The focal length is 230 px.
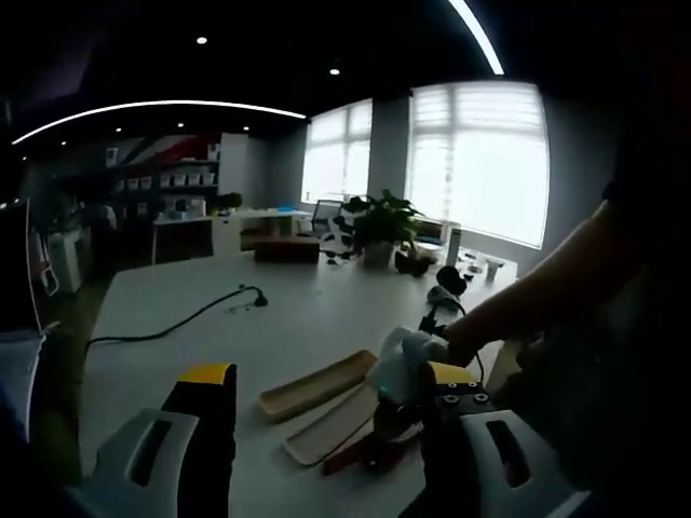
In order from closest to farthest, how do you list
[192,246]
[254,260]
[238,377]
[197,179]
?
[238,377], [254,260], [192,246], [197,179]

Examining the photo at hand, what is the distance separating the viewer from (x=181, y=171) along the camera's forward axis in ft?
14.119

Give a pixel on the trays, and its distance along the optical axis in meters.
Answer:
[320, 386], 0.352 meters

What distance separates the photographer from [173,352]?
1.198ft

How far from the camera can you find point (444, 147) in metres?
2.405

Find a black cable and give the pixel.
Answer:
[178,322]

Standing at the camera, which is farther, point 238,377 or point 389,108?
point 389,108

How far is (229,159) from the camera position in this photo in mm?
4976

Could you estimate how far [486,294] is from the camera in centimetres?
82.7

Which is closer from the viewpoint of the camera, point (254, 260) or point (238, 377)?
point (238, 377)

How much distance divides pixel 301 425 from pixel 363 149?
3.827m

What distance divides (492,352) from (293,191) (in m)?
5.131

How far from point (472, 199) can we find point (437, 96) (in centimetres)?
150.8

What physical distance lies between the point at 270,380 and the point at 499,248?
2648mm

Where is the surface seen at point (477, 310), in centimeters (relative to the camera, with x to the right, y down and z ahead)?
(16.2, 5.6, 22.9)

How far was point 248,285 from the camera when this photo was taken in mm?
759

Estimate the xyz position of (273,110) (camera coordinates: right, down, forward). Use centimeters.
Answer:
(-139.0, -321.1, 393.4)

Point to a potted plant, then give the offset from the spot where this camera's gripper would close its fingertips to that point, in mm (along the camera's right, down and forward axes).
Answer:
(378, 229), offset (186, -205, 935)

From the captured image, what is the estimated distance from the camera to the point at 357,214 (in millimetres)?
1161

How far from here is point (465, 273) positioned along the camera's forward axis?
3.516 feet
